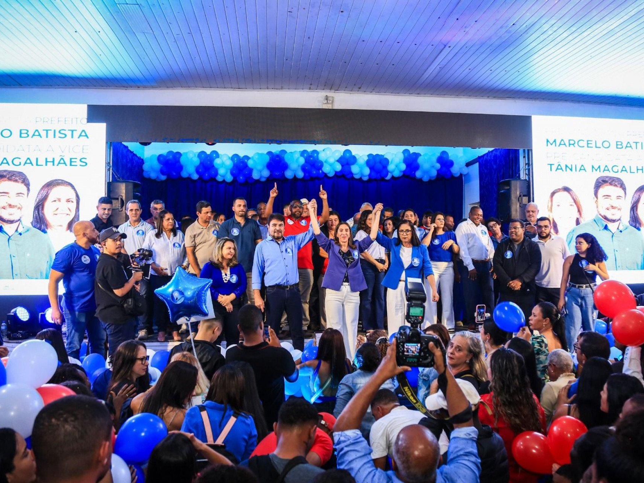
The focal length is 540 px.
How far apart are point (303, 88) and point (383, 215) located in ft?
7.13

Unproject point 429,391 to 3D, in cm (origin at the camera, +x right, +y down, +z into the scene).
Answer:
(56, 78, 274)

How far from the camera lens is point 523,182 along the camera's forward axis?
7325 millimetres

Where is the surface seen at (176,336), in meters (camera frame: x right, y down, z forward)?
(-1.56, 1.01, 5.77)

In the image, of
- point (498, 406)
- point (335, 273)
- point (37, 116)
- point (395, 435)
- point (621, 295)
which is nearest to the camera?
point (395, 435)

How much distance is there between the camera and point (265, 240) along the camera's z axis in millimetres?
5460

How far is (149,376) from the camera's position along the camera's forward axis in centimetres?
332

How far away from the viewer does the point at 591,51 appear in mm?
6204

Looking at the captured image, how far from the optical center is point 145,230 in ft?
20.4

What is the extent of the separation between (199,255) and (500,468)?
15.2ft

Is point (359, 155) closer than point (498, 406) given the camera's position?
No

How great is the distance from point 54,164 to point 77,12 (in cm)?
215

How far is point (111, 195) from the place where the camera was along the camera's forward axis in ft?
22.0

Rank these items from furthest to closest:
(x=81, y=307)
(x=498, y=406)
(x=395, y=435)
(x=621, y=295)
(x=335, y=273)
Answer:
(x=335, y=273)
(x=81, y=307)
(x=621, y=295)
(x=498, y=406)
(x=395, y=435)

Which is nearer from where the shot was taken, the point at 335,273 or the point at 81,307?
the point at 81,307

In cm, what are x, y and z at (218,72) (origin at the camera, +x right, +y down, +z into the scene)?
(-129, -212, 674)

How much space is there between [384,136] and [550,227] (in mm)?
2448

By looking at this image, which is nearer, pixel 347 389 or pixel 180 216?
pixel 347 389

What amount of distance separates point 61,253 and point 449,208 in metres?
7.26

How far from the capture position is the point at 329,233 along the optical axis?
20.9ft

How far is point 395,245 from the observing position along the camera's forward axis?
5.95 meters

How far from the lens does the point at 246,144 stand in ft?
32.0

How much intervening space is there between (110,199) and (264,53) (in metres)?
2.44
